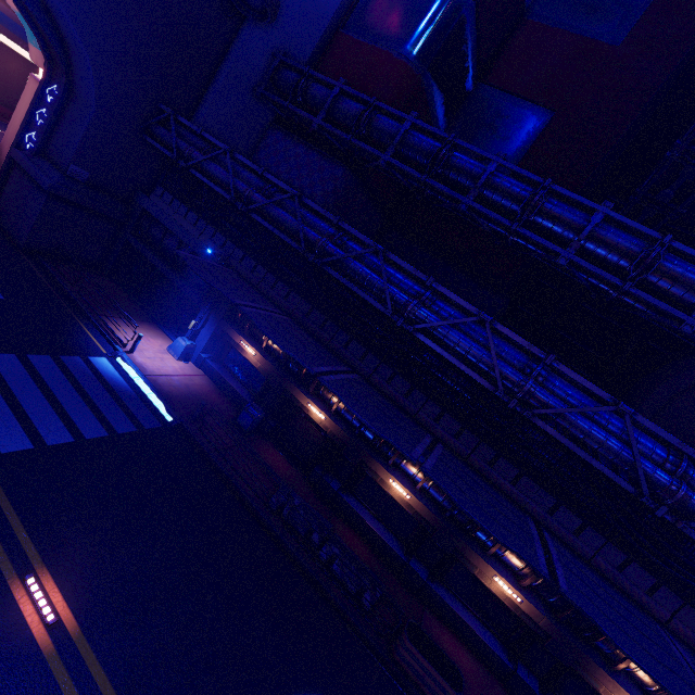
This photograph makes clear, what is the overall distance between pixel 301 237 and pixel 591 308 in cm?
2852

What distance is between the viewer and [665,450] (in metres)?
11.5

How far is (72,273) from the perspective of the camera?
1977 centimetres

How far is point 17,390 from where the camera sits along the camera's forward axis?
443 inches

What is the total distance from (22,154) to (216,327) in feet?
47.1

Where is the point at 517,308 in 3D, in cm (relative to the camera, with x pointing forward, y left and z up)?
(3366, -1646, 373)

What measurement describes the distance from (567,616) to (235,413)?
15.8 meters

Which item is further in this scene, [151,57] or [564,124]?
[564,124]

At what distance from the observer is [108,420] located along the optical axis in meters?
12.4

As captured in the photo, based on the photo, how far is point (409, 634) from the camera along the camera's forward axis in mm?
11242

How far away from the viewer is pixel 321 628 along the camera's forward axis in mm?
10609

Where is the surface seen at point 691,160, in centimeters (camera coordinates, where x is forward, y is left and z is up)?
(1798, -1779, 969)

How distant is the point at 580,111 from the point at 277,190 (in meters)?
21.9

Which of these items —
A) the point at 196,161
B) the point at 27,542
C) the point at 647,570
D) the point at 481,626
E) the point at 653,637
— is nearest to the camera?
the point at 27,542

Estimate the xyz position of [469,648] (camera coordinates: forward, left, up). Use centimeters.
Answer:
(1342, -472, -1164)

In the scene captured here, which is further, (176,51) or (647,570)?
(176,51)

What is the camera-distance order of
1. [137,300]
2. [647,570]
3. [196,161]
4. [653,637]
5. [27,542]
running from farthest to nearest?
[137,300]
[196,161]
[647,570]
[653,637]
[27,542]

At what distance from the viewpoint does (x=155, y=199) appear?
69.8 ft

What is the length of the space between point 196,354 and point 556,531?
18.4m

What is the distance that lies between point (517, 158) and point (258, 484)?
27332mm

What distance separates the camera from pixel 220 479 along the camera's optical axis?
13359mm

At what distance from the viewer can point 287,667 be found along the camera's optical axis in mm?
9062

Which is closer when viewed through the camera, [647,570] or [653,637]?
[653,637]
